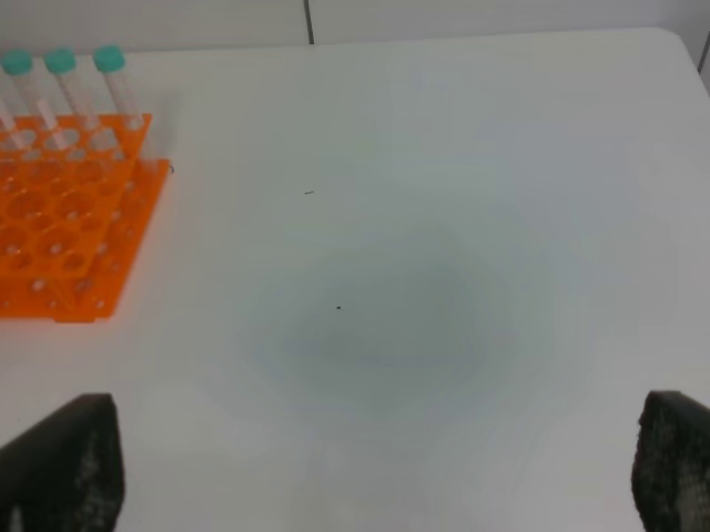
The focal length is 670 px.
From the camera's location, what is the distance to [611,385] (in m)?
0.359

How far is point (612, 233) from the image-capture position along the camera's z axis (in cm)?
43.2

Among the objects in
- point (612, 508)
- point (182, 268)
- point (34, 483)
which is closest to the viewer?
point (34, 483)

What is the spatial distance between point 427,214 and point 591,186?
11.6 cm

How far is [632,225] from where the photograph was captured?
436 millimetres

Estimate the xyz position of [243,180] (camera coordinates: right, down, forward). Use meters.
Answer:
(-0.078, -0.060, 0.465)

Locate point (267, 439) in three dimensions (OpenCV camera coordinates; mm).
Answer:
(-45, 86, 338)

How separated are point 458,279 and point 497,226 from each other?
0.054 metres

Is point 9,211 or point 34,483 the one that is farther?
point 9,211

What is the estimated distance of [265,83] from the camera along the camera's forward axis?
54.1cm

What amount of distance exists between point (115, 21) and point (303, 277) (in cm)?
31.9

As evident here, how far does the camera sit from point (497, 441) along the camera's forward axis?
33.8 cm

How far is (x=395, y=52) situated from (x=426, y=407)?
13.21 inches

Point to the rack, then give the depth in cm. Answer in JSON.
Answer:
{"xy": [66, 222], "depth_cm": 38.1}

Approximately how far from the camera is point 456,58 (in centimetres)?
56.5

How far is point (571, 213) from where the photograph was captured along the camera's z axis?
1.456 feet

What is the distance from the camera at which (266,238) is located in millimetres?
428

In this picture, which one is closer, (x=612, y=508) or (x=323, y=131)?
(x=612, y=508)
